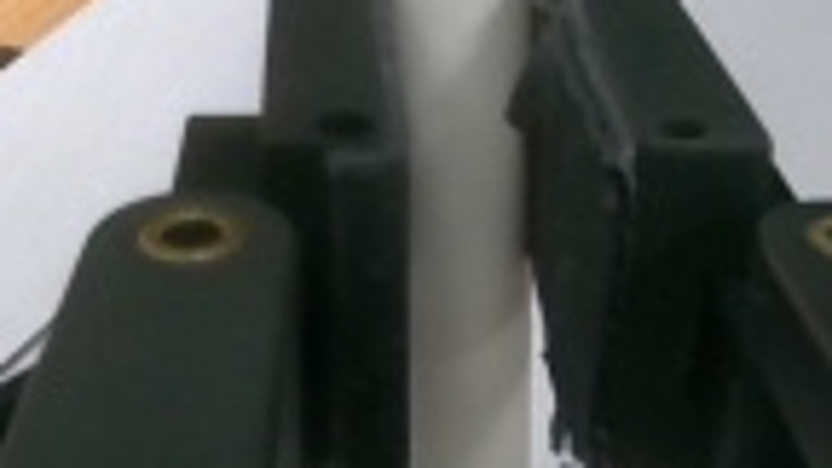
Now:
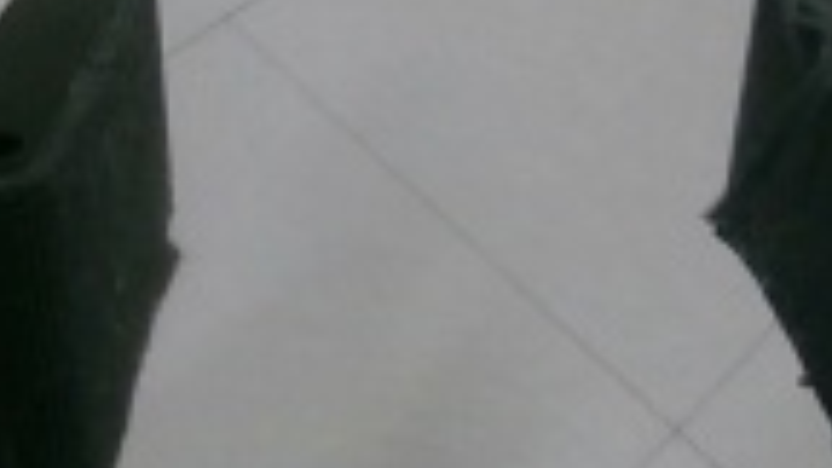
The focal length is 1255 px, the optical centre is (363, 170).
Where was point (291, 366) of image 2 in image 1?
out of view
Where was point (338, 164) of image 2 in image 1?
out of view
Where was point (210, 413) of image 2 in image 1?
out of view
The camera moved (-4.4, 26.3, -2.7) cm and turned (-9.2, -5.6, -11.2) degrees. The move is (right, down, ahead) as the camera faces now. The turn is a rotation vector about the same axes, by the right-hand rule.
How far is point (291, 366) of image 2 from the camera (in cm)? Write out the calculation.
In image 1: out of view, so can't triangulate
Estimated depth ≈ 16.7 cm
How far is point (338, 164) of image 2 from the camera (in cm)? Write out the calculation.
In image 1: out of view, so can't triangulate
Estimated depth ≈ 18.5 cm
